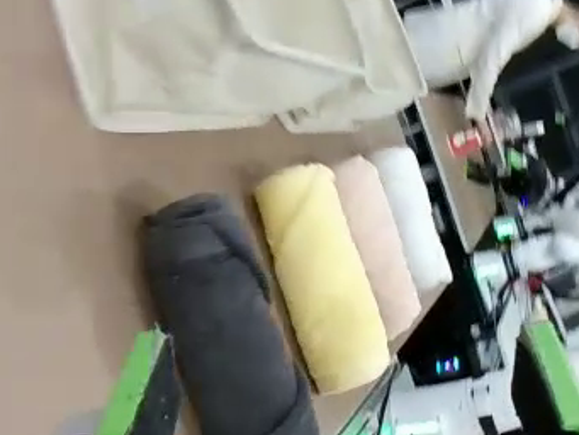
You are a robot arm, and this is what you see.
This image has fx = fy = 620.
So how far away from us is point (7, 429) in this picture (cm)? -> Approx. 28.5 centimetres
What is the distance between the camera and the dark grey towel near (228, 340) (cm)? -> Approx. 39.2 centimetres
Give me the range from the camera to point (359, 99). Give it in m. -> Approx. 0.701 metres
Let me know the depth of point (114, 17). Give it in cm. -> Approx. 39.4 centimetres
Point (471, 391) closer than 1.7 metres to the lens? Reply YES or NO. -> YES
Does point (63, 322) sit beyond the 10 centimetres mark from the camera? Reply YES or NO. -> YES
